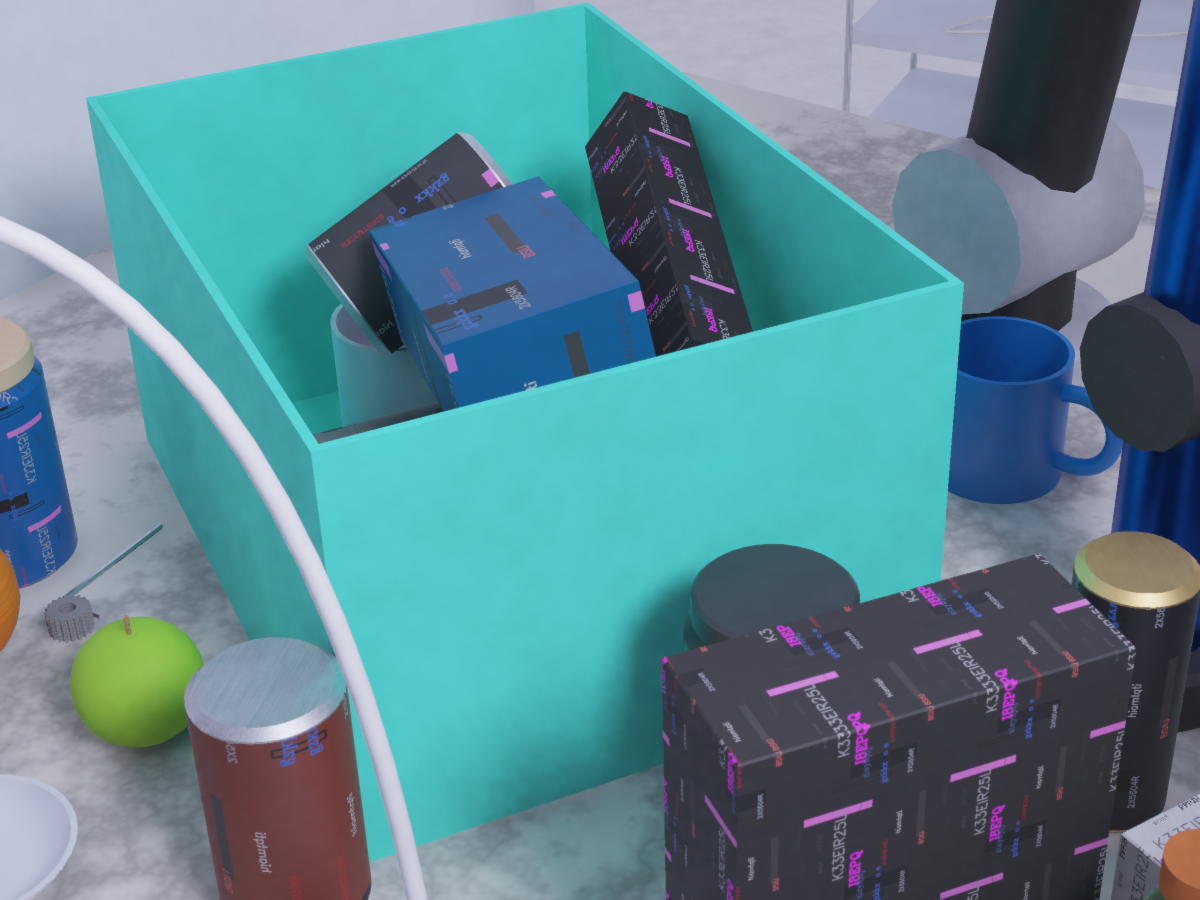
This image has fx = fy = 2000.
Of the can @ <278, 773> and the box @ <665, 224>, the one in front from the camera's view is the can.
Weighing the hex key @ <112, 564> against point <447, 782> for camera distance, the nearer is point <447, 782>.
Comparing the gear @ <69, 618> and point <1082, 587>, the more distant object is the gear @ <69, 618>.
